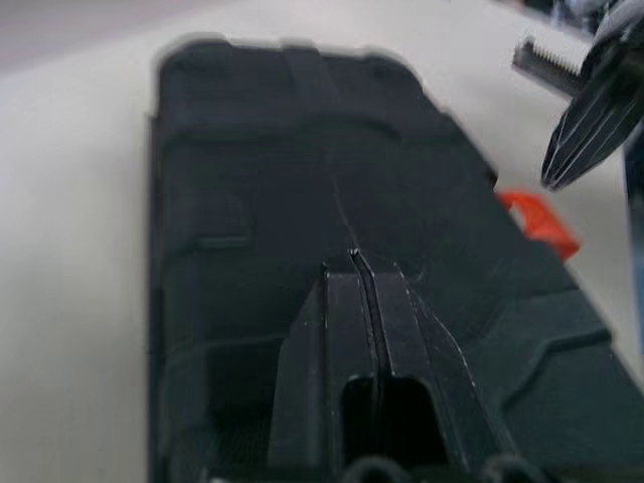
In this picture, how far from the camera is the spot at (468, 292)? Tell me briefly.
I'd estimate 4.6in.
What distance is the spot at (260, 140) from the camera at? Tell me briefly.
Depth: 5.8in.
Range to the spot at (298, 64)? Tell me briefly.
Depth: 7.5in.
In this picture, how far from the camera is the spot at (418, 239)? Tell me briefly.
Somewhere near 5.0in.
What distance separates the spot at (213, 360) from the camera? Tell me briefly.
It's roughly 3.5in from the lens.
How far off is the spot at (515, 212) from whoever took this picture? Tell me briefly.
I'd say 6.3in.
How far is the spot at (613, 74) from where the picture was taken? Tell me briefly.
Looks like 7.5in.
